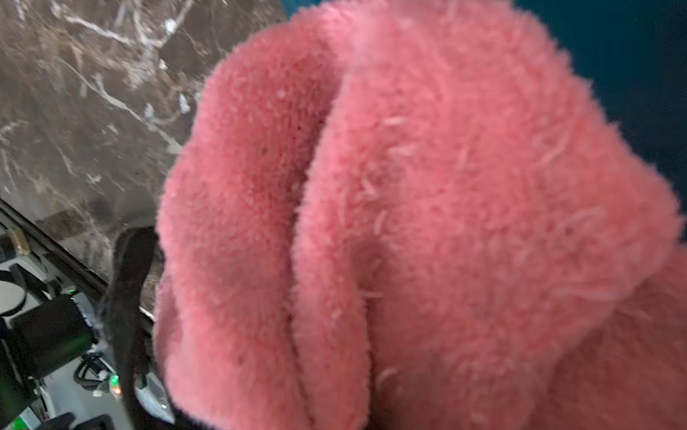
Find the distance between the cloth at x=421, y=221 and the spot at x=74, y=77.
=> Around 0.317 m.
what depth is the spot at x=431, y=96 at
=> Maybe 0.065 m.
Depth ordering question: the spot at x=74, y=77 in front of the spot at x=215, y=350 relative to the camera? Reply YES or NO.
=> NO
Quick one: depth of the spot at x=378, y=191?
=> The spot at x=378, y=191 sits about 0.071 m away.
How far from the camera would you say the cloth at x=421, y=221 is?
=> The cloth at x=421, y=221 sits about 0.070 m away.
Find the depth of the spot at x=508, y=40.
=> Somewhere near 0.062 m.
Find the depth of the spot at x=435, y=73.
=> Close to 0.064 m.
